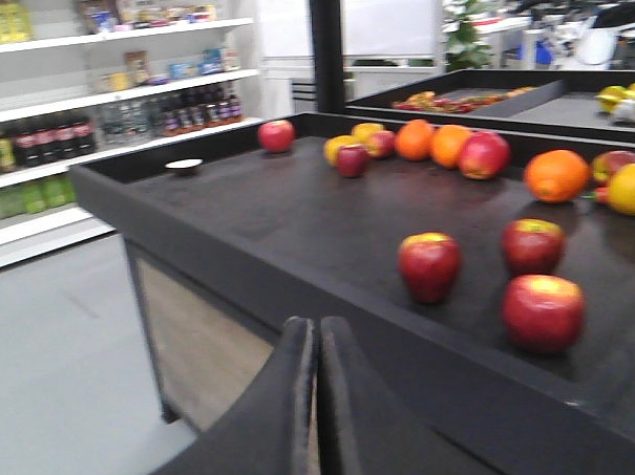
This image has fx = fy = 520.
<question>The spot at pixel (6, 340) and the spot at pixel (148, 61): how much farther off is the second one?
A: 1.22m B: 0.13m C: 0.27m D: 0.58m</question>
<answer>A</answer>
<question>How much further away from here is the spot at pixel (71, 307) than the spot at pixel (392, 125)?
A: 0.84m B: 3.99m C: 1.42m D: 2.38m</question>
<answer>A</answer>
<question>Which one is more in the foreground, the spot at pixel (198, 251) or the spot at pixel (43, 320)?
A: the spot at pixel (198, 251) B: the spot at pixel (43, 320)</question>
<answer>A</answer>
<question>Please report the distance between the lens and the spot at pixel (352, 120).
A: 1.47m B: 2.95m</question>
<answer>A</answer>
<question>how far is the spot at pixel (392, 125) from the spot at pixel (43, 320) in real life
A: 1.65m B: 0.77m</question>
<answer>A</answer>
